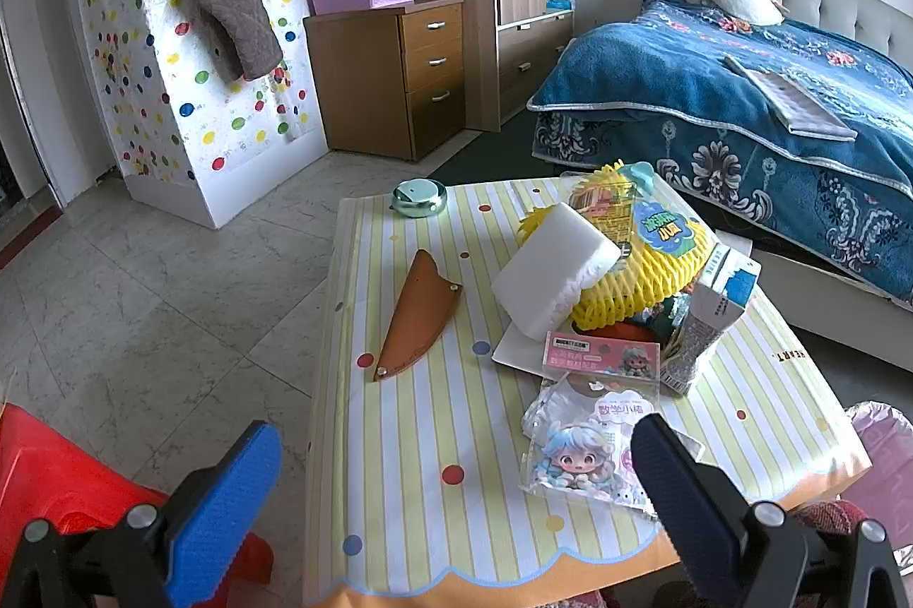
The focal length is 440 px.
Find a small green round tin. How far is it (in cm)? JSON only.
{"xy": [420, 199], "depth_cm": 50.5}
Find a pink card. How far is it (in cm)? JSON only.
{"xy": [602, 356], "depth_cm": 32.1}
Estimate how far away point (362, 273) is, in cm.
44.6
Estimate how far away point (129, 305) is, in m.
1.101
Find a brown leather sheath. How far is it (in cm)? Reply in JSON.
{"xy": [418, 317], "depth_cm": 37.8}
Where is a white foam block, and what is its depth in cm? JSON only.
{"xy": [552, 271], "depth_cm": 33.7}
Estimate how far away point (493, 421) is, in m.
0.311
